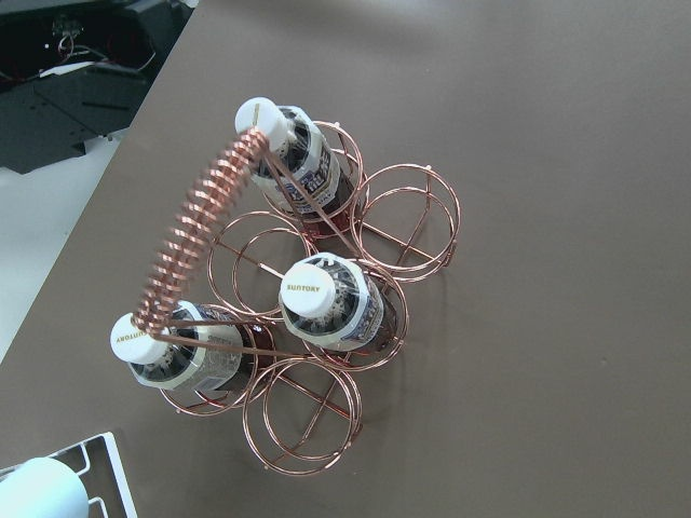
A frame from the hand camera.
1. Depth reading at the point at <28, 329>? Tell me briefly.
21.6 inches or so.
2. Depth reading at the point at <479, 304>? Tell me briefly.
19.1 inches or so.
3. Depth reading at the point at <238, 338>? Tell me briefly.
15.5 inches or so.
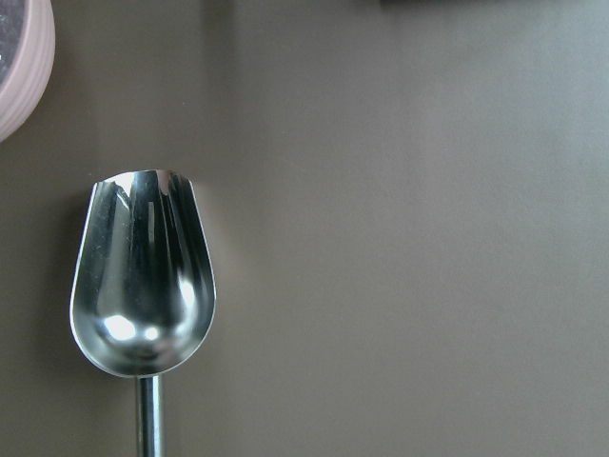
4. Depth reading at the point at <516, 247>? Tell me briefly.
14.5 inches or so.
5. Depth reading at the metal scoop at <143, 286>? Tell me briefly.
12.6 inches or so.
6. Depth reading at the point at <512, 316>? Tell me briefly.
14.5 inches or so.
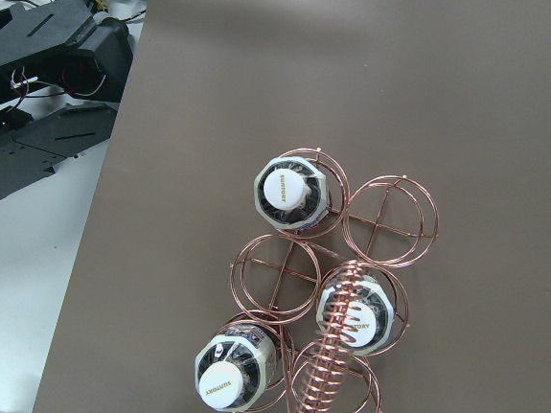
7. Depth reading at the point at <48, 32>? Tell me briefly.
21.5 inches or so.
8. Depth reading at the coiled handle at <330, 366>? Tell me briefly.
10.6 inches or so.
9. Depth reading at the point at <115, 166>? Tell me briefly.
22.1 inches or so.
